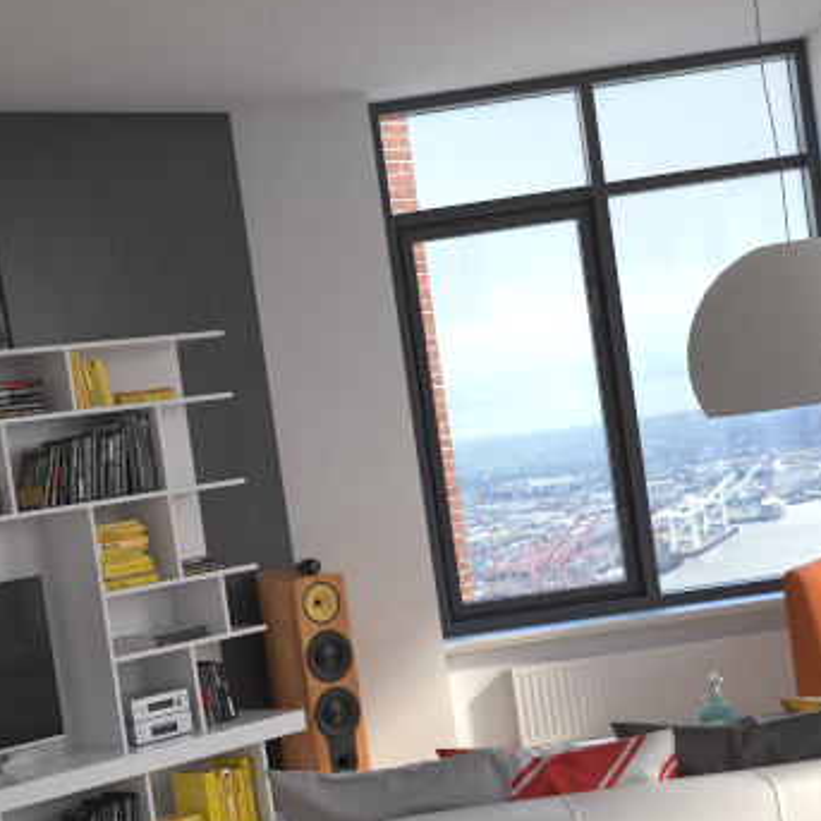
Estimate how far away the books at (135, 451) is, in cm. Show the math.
Endpoints: (122, 412), (134, 492)
Actual span: about 31.9 cm
Span in the image = sqrt((134 - 122)^2 + (492 - 412)^2) = 81 px
Focal length: about 2120 px
Distance from the camera = focal length * actual span / span in the image = 2120 * 31.9 / 81 = 834.9 cm
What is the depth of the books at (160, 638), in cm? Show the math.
Endpoints: (112, 646), (208, 633)
Actual span: about 38.6 cm
Span in the image = sqrt((208 - 112)^2 + (646 - 633)^2) = 97 px
Distance from the camera = focal length * actual span / span in the image = 2120 * 38.6 / 97 = 843.6 cm
